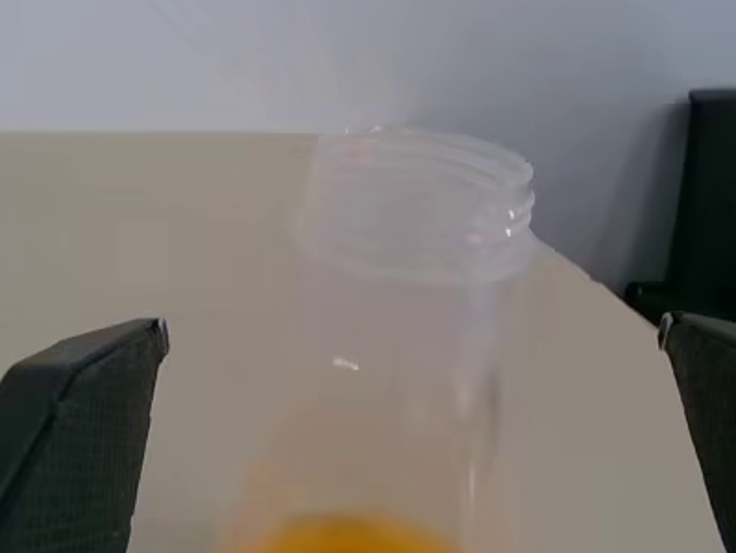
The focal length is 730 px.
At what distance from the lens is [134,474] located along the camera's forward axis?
0.089 metres

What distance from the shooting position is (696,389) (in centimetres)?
9.1

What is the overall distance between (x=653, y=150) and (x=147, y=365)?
942 mm

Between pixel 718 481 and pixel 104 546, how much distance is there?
0.071 metres

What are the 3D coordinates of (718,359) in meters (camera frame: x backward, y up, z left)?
(-0.086, -0.010, -0.041)

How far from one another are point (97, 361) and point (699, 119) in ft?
3.301

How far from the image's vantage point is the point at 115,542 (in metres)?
0.082

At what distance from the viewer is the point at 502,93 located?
0.843m

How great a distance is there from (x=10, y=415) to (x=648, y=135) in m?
0.958

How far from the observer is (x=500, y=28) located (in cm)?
81.8

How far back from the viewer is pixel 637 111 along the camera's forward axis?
0.906m

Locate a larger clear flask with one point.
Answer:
(405,294)

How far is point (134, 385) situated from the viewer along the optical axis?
0.089 metres

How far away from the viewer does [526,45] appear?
2.732 ft

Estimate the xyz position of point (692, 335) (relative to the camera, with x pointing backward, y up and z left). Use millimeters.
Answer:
(-93, -8, -42)
